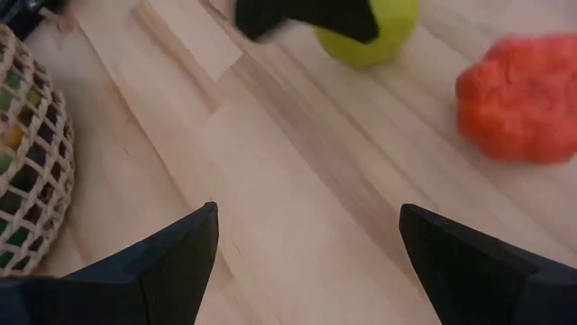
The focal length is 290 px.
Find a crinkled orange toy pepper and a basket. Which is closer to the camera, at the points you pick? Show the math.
Crinkled orange toy pepper: pixel (517, 87), depth ≈ 15.7 cm
Basket: pixel (37, 134), depth ≈ 28.2 cm
Depths: 15.7 < 28.2
Closer to the camera: crinkled orange toy pepper
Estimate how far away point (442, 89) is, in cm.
22.3
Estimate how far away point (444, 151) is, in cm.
21.3
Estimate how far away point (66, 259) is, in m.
0.315
